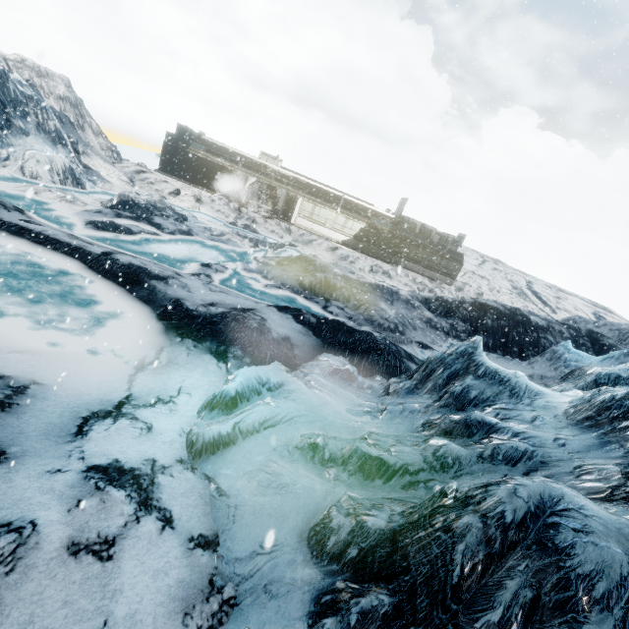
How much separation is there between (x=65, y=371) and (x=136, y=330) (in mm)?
2299

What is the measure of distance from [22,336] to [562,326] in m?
31.6

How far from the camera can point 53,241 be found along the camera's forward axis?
11055 millimetres

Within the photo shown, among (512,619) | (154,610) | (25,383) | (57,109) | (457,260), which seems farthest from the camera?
(457,260)

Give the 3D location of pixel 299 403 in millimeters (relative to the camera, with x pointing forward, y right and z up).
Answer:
(7043, -341, -1992)

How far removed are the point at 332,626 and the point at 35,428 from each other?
5150mm

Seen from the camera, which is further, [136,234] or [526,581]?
[136,234]

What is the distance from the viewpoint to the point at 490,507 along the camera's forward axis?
10.0ft

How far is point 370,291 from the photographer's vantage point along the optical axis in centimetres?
1833

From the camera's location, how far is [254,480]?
17.3 ft

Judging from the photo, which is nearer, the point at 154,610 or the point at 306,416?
the point at 154,610

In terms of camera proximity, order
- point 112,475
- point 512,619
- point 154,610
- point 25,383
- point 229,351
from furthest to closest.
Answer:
point 229,351
point 25,383
point 112,475
point 154,610
point 512,619

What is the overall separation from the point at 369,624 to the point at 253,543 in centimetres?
185

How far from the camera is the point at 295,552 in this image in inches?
167

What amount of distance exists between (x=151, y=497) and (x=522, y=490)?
4722mm

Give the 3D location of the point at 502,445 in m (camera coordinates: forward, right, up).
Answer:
(4.80, 2.87, -2.00)

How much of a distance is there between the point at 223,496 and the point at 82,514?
183cm

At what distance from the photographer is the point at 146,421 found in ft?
19.3

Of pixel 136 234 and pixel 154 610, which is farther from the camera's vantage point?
pixel 136 234

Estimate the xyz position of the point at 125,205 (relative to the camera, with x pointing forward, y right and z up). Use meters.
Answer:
(17.39, -10.46, 6.01)

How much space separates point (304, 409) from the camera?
6844 mm

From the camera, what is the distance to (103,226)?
14.1 meters

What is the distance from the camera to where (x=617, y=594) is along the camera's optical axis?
2463mm
